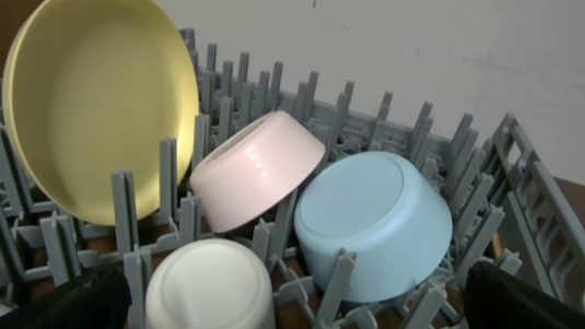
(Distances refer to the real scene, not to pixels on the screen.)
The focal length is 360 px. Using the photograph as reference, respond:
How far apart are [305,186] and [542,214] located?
8.27 inches

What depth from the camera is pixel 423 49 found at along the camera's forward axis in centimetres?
53.4

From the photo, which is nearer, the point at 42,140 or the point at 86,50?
the point at 42,140

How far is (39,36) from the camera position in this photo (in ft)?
0.692

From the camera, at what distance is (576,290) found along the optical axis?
24.0cm

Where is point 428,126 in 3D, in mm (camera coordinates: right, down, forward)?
(180, -51, 470)

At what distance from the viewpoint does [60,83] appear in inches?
9.40

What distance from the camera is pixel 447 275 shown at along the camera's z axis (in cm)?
31.8

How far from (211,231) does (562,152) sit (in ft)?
1.792

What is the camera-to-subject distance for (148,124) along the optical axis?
1.051ft

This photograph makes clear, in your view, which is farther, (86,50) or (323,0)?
(323,0)

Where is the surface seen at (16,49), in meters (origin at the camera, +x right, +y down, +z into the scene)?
(-0.155, -0.065, 0.195)

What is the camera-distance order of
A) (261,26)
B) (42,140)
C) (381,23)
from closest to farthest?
(42,140) < (381,23) < (261,26)

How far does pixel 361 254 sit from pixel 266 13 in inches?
18.87

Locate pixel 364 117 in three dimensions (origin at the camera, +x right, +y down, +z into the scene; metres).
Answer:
(0.112, -0.073, 0.549)

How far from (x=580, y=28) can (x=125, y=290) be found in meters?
0.602

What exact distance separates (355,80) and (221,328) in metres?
0.500

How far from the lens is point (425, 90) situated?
559 millimetres

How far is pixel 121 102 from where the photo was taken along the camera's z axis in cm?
29.2

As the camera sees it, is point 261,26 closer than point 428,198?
No

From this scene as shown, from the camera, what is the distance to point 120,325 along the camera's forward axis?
9.3cm

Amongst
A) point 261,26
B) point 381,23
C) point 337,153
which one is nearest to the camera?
point 337,153

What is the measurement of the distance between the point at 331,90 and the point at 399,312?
1.333ft
